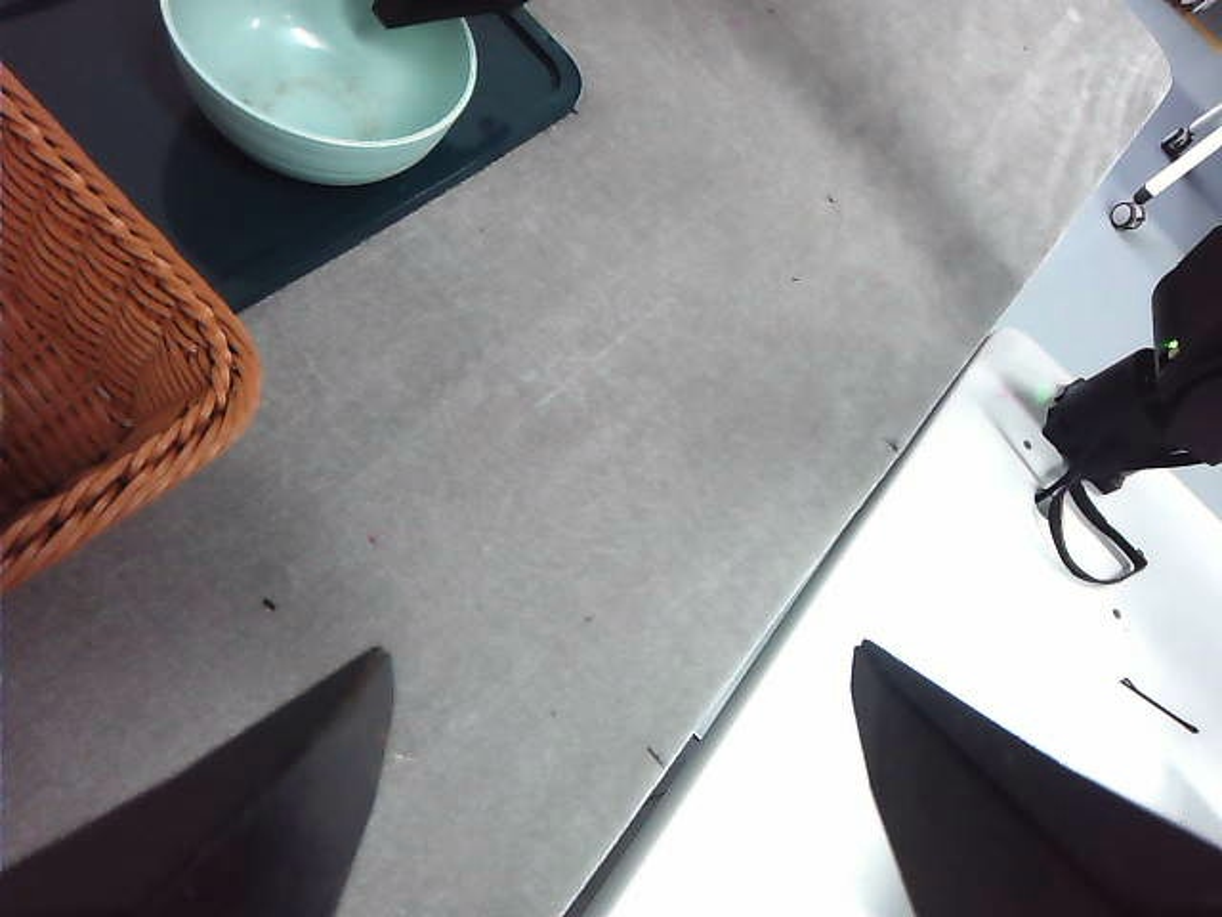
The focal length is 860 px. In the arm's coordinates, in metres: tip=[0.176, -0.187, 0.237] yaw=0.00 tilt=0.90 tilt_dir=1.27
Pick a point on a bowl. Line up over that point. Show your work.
Bowl: pixel (333, 96)
Spot straight below the gripper: (410, 824)
Gap right in the picture ~ -0.072 m
Gap up in the picture ~ 0.307 m
Picture right, in the arm's axes = (cos(yaw), sin(yaw)) = (cos(0.00), sin(0.00)) = (1.000, 0.000)
Picture up, in the arm's axes = (-sin(yaw), cos(yaw)) = (0.000, 1.000)
Move = gap right * picture right + gap up * picture up = -0.072 * (1.000, 0.000) + 0.307 * (0.000, 1.000) = (-0.072, 0.307) m
Target = tip + move = (0.176, -0.187) + (-0.072, 0.307) = (0.104, 0.120) m
Distance to move = sqrt((-0.072)**2 + 0.307**2) = 0.315 m
Lined up already (within 0.02 m)? 0.315 >= 0.02, so no
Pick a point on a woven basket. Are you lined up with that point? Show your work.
Woven basket: pixel (128, 367)
Spot straight below the gripper: (410, 824)
Gap right in the picture ~ -0.115 m
Gap up in the picture ~ 0.137 m
Picture right, in the arm's axes = (cos(yaw), sin(yaw)) = (cos(0.00), sin(0.00)) = (1.000, 0.000)
Picture up, in the arm's axes = (-sin(yaw), cos(yaw)) = (0.000, 1.000)
Move = gap right * picture right + gap up * picture up = -0.115 * (1.000, 0.000) + 0.137 * (0.000, 1.000) = (-0.115, 0.137) m
Target = tip + move = (0.176, -0.187) + (-0.115, 0.137) = (0.061, -0.050) m
Distance to move = sqrt((-0.115)**2 + 0.137**2) = 0.179 m
Lined up (within 0.02 m)? 0.179 >= 0.02, so no
